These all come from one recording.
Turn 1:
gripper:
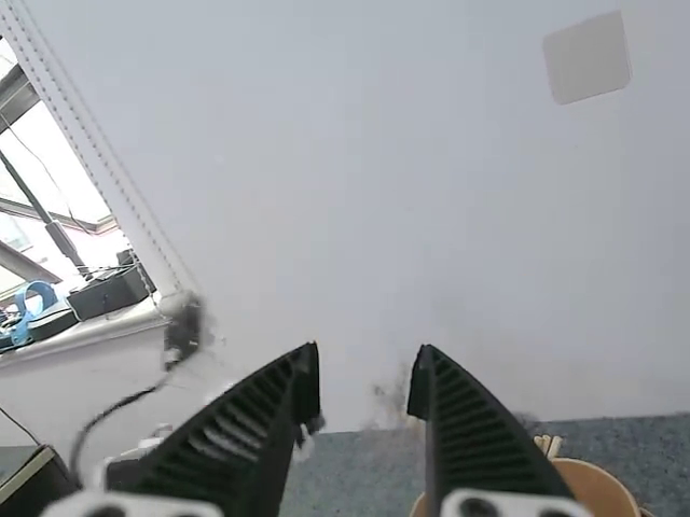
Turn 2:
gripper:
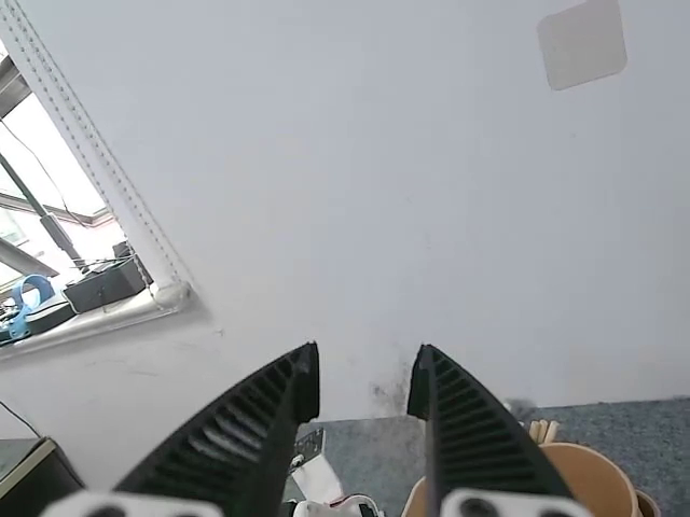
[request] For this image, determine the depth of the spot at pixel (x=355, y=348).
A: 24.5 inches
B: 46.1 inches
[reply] A
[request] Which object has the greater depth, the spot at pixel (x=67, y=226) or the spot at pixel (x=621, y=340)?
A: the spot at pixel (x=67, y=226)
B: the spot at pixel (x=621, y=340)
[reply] A
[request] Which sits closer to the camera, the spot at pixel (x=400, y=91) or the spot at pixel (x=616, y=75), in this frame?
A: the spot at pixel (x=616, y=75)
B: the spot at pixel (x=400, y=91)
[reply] A
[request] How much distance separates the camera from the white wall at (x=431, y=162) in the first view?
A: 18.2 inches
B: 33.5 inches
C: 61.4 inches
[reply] A
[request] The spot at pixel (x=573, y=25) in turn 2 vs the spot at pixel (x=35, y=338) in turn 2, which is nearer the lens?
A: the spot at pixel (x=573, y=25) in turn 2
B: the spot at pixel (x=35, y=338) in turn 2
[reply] A
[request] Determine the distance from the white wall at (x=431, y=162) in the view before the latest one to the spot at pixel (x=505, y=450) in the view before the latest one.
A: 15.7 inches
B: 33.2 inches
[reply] A
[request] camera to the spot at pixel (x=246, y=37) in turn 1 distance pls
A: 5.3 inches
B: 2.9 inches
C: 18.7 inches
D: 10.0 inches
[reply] C
